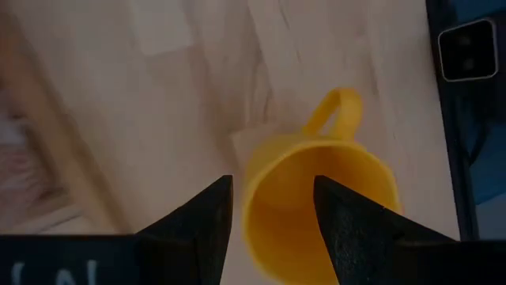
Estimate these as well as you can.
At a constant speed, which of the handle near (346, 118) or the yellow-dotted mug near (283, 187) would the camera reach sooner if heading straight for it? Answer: the handle
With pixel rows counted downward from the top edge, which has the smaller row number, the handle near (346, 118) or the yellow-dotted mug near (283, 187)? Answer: the handle
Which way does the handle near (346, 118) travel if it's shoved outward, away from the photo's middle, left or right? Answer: right
